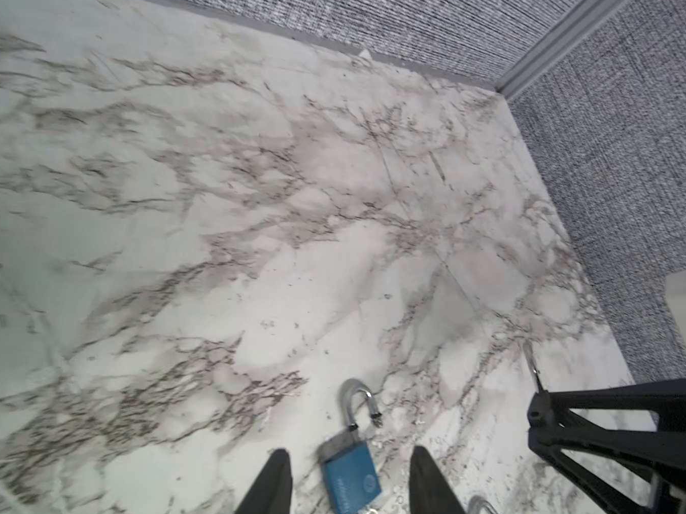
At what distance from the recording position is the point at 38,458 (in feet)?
0.546

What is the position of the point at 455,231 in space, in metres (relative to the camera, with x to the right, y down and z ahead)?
(0.140, -0.028, 0.417)

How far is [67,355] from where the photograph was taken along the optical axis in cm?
18.7

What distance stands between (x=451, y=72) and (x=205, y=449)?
63.3 centimetres

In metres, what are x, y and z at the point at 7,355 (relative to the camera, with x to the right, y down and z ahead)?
(-0.171, 0.047, 0.175)

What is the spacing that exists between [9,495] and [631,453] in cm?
30.1

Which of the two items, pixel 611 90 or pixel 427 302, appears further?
pixel 611 90

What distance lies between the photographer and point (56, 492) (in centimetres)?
16.5

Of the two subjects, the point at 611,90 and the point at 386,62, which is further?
the point at 611,90

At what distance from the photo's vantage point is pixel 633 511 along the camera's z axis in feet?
0.576

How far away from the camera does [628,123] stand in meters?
0.561

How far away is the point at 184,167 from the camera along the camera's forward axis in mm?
262

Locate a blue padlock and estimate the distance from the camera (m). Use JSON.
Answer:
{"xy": [348, 479], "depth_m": 0.227}

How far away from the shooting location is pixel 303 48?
0.385 m

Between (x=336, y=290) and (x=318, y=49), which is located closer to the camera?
(x=336, y=290)

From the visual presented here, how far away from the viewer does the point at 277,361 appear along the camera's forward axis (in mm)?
246

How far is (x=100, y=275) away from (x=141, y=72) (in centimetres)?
15.7

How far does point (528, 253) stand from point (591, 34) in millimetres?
393
